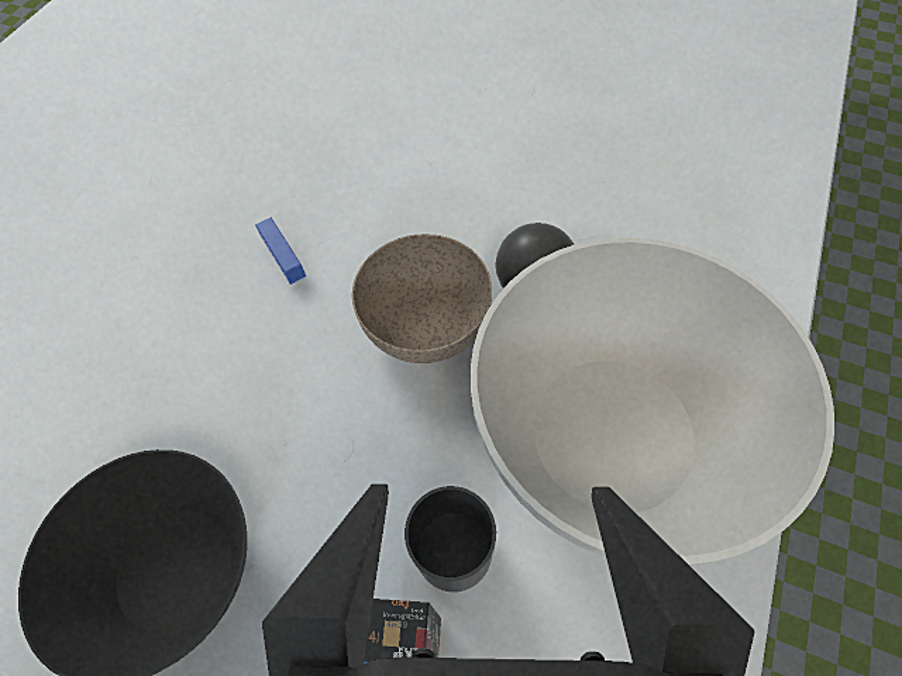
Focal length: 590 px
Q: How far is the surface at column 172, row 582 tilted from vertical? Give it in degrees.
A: 90
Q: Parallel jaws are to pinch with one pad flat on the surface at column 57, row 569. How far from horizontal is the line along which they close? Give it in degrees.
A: 24
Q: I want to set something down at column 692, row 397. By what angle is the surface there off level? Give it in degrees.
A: 49
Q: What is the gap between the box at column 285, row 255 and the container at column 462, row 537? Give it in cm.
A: 20.2
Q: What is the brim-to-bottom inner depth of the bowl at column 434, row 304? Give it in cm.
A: 4.0
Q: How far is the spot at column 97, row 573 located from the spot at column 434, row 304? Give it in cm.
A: 26.1
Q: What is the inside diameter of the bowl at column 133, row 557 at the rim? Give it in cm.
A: 11.1
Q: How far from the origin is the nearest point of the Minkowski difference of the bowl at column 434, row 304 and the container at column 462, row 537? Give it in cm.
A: 8.8
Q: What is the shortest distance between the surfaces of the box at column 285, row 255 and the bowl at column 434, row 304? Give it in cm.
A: 5.6
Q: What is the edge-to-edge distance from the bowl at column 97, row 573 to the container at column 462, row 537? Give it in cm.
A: 8.3
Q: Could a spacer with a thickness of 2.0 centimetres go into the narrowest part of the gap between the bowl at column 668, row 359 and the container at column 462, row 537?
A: no
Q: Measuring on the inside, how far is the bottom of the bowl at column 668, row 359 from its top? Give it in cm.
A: 8.1
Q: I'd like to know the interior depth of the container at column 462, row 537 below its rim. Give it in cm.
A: 5.5
